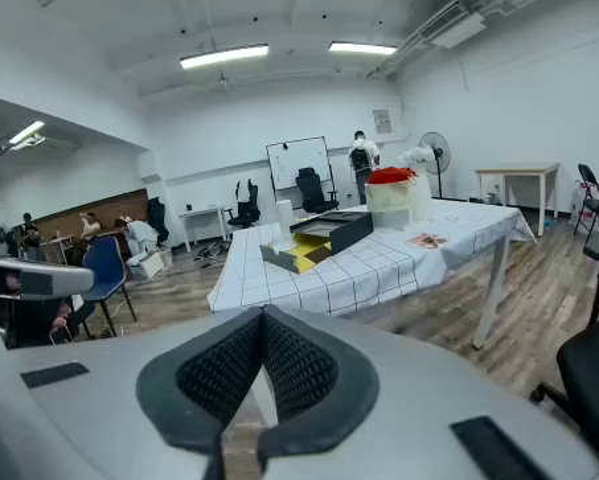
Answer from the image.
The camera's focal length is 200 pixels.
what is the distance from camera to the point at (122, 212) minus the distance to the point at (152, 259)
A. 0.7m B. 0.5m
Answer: B
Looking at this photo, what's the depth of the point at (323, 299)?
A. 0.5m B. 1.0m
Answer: A
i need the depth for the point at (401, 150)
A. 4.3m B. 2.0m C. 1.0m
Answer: A
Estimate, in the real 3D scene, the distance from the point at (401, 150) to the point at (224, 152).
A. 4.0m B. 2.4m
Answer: A
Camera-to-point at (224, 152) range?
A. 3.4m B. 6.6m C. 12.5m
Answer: A
